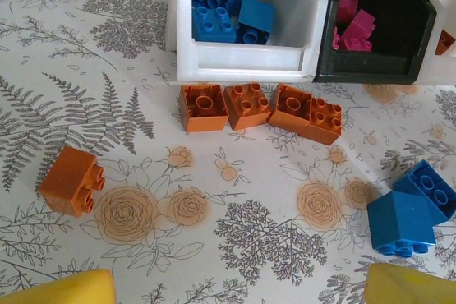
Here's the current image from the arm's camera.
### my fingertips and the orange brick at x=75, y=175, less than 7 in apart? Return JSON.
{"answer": true}

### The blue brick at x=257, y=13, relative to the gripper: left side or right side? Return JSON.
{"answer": "right"}

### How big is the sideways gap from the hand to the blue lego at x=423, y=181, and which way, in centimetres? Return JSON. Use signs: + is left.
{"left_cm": -16.3}

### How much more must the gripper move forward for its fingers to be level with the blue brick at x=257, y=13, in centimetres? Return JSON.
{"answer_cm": 25.4}

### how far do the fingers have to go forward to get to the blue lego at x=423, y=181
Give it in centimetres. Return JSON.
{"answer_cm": 17.4}

